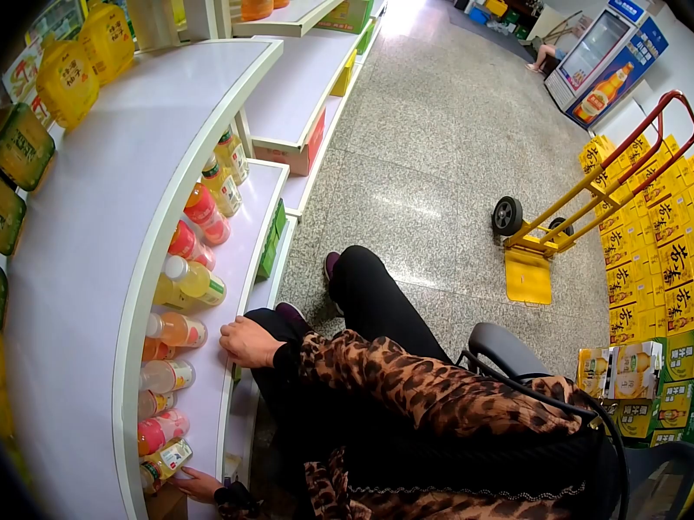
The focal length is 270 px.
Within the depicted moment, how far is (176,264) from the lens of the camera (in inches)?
13.96

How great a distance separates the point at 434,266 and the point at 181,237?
95.7 cm

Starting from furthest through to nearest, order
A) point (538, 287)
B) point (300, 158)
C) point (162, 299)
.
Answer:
1. point (538, 287)
2. point (300, 158)
3. point (162, 299)

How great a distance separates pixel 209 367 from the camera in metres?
0.49

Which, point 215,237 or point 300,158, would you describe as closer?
point 215,237

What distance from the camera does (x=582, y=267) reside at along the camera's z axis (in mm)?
1257

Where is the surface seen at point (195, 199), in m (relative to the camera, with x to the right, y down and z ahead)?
(-0.274, -0.106, 0.416)

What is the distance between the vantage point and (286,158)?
970 mm

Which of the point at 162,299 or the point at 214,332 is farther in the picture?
the point at 214,332

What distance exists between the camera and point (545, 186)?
1398mm

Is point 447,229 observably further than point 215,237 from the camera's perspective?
Yes

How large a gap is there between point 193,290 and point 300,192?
2.329 feet

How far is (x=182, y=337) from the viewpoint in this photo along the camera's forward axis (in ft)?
1.30

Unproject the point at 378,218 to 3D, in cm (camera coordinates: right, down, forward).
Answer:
(13.4, -17.7, 112.4)

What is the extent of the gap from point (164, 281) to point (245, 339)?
0.18 m

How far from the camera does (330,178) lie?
1154 millimetres

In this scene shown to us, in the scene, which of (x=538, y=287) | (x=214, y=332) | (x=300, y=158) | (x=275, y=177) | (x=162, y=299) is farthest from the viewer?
(x=538, y=287)

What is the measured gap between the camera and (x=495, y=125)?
1.49 meters

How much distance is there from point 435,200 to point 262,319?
978mm

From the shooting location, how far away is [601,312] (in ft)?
3.84

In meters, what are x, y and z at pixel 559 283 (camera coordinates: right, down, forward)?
(1.234, 0.140, 1.190)

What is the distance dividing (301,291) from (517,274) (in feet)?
3.40

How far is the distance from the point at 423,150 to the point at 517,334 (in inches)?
41.75
